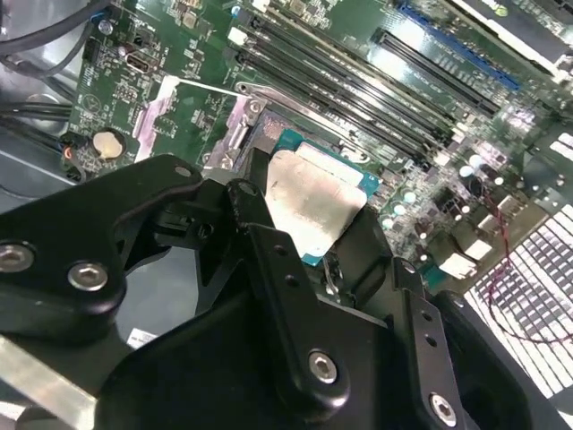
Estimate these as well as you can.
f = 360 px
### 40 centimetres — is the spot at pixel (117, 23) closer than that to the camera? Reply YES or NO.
YES

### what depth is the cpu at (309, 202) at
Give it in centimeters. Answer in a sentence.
It's about 15.1 centimetres away.

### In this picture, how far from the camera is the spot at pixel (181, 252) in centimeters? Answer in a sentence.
The spot at pixel (181, 252) sits about 26.6 centimetres away.

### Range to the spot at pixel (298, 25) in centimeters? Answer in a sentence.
The depth is 20.7 centimetres.

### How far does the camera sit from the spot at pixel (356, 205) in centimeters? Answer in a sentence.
It's about 15.5 centimetres away.

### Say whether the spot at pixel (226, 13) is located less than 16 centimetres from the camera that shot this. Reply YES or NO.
NO

